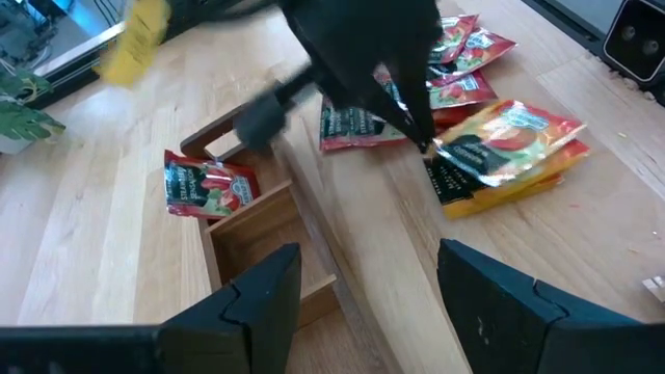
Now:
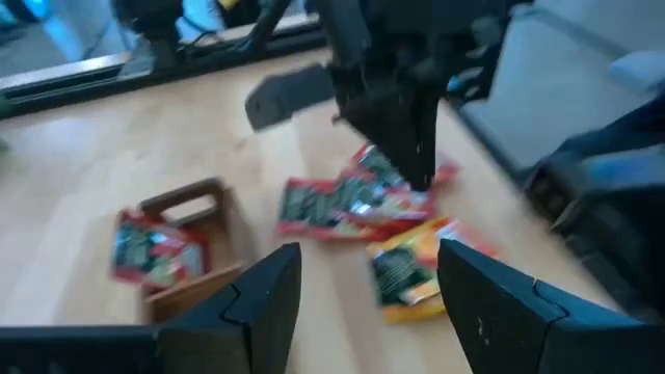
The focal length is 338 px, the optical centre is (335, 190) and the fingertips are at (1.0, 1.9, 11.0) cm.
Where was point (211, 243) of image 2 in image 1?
[258, 173]
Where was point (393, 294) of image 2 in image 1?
[452, 191]
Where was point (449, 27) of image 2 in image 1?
out of view
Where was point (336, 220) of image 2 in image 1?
[380, 126]
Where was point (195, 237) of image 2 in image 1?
[241, 169]
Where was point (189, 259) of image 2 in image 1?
[239, 189]
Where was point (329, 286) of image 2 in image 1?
[384, 192]
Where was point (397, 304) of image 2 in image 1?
[458, 200]
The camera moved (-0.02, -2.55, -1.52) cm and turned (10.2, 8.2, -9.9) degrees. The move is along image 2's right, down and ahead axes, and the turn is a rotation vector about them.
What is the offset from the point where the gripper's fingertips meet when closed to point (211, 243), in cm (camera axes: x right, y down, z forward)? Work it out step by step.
In image 1: (258, 173)
Lens distortion: small
Corrected for the turn = (258, 173) rotated by (-10.2, -8.2, 9.9) degrees = (204, 216)
Disparity in y = 216 − 243 = -27 px
Pixels from centre = 216 − 190 = 26 px
Depth = (focal length × move down − pixels from centre × move ahead) / disparity = (338 × (-2.55) − 26 × (-1.52)) / (-27) = (-861.9 − (-39.52)) / (-27) = -822.38 / (-27) = 30.5 cm
Right of the camera = (x − centre x) × depth / focal length = (211 − 335) × 30.5 / 338 = -11.2 cm
Down from the camera = (y − centre y) × depth / focal length = (243 − 190) × 30.5 / 338 = 4.8 cm
Offset = (right, down, depth) − fingertips = (-11.2, 4.8, 30.5) − (1.0, 1.9, 11.0) = (-12.2, 2.9, 19.5) cm
Between the fingers? no
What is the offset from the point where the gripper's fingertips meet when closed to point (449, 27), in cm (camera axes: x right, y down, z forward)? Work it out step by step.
In image 1: out of view, so can't triangulate
Depth ≈ 19.6 cm
Right of the camera ≈ 6.7 cm
Down from the camera ≈ -9.6 cm
Offset = (right, down, depth) − fingertips = (6.7, -9.6, 19.6) − (1.0, 1.9, 11.0) = (5.7, -11.5, 8.6) cm
Between the fingers? no
